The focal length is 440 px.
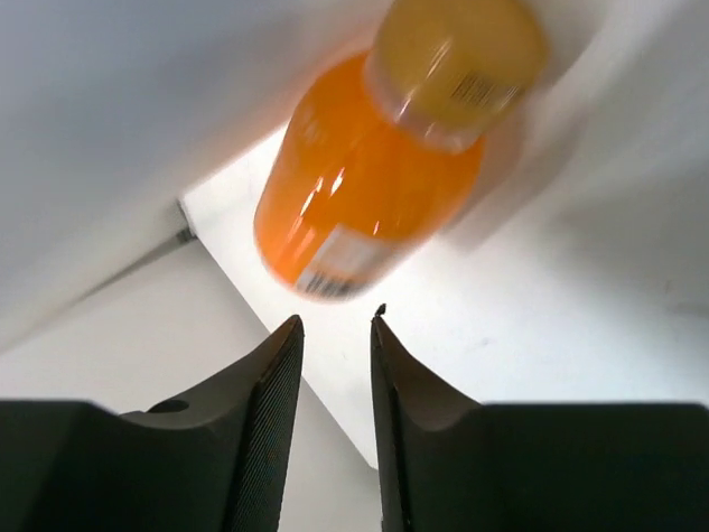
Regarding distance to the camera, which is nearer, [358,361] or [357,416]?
[358,361]

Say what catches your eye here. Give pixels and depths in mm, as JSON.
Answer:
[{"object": "bottle", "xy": [378, 177], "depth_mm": 125}]

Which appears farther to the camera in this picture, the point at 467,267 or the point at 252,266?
the point at 252,266

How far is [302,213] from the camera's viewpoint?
0.479ft

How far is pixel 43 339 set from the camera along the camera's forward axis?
3.102 feet

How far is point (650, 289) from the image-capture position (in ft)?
0.432

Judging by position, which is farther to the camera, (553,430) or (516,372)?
(516,372)

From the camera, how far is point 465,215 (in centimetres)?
18.5

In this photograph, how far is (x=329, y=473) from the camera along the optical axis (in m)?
0.960

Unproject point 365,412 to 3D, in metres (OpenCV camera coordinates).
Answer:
(0.016, 0.205, 0.610)

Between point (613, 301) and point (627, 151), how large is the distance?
0.181 ft

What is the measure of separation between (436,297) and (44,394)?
998 mm

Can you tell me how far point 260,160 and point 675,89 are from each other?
0.302m

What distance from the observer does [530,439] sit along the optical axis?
0.032m

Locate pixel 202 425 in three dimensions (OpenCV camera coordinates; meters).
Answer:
(-0.019, 0.020, 0.054)

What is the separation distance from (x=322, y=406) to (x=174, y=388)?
331mm

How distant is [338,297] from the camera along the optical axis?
0.177 m

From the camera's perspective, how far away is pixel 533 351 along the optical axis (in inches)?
7.85
